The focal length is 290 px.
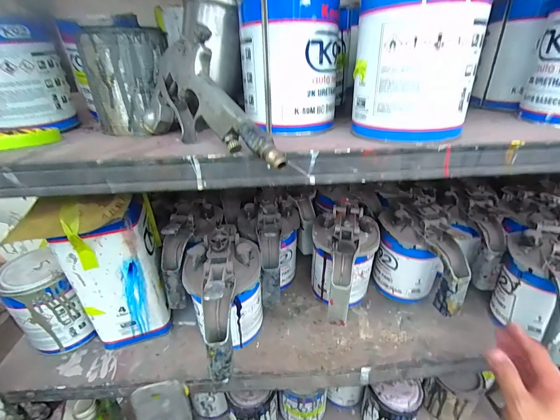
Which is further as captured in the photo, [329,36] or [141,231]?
[141,231]

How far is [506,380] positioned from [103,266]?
489 mm

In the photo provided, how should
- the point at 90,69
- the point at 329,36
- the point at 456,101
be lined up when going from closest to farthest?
the point at 456,101, the point at 329,36, the point at 90,69

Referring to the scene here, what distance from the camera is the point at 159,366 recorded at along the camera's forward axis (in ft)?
1.392

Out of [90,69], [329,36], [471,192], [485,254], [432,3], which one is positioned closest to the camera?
[432,3]

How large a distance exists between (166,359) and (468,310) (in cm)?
50.0

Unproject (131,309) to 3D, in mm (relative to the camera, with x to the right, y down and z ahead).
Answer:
(-215, 145, 421)

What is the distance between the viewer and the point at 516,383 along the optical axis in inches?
12.22

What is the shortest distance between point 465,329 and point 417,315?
0.072 metres

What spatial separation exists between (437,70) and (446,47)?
16 millimetres

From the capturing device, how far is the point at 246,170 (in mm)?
252

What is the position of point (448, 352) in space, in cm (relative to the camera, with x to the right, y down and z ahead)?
(24.9, 21.1, 43.0)

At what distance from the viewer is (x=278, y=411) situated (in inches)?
24.64

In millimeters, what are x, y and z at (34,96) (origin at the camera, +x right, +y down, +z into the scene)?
(-306, -142, 363)

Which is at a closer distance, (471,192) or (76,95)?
(76,95)

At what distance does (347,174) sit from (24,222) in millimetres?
342

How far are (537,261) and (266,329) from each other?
0.403 metres

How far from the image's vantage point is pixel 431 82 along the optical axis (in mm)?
238

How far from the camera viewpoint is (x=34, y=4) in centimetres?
47.3

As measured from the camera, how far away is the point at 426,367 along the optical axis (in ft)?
1.374

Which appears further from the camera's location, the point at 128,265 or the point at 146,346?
the point at 146,346

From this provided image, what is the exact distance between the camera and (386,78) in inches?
9.74

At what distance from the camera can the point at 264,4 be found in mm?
261
